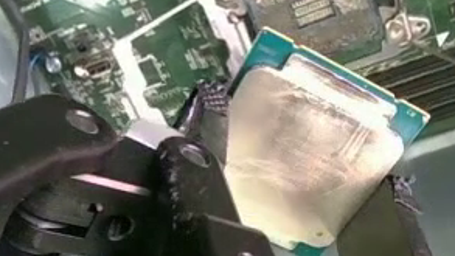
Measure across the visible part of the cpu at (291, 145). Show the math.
Real size ≈ 4.1 cm
Opposite edges: (226, 110), (372, 190)
Size in pixels = sqrt((372 - 226)^2 + (190 - 110)^2) = 166 px
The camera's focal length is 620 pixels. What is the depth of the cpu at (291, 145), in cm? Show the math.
Depth = focal length * real size / size in pixels = 620 * 4.1 / 166 = 15.3 cm
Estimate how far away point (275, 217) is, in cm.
15.7
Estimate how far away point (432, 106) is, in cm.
32.6
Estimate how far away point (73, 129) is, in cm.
10.1
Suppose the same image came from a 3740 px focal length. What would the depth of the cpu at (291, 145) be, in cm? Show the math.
Depth = focal length * real size / size in pixels = 3740 * 4.1 / 166 = 92.4 cm
